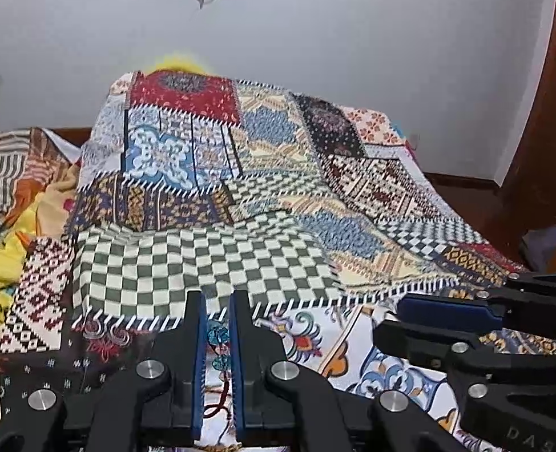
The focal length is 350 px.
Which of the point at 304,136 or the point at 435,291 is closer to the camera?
the point at 435,291

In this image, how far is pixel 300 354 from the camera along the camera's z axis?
28.6cm

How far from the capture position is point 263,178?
0.610 m

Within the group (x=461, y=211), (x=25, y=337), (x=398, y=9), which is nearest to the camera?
(x=25, y=337)

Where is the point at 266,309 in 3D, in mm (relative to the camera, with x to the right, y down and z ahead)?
(-9, 72, 300)

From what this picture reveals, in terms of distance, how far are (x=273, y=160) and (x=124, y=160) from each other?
27.8 cm

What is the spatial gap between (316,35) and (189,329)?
1552 mm

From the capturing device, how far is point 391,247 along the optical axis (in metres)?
0.455

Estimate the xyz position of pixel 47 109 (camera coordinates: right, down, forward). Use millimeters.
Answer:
(-1024, -528, 1270)

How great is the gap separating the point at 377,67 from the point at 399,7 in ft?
1.084

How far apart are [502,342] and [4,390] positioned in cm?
46.5

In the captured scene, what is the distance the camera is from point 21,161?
29.02 inches

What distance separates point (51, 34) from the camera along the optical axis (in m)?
1.071

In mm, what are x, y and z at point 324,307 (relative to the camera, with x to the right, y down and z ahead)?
(43, 73, 312)

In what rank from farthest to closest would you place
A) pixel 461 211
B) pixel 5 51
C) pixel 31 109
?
1. pixel 461 211
2. pixel 31 109
3. pixel 5 51

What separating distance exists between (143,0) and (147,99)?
84.0 cm

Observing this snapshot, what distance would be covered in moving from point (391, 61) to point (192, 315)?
1.736 meters

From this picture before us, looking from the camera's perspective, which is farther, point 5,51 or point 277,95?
point 5,51

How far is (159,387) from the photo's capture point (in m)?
0.072

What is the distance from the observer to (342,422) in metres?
0.066

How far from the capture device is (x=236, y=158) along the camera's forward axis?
64.8 centimetres

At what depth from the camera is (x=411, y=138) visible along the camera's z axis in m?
1.826
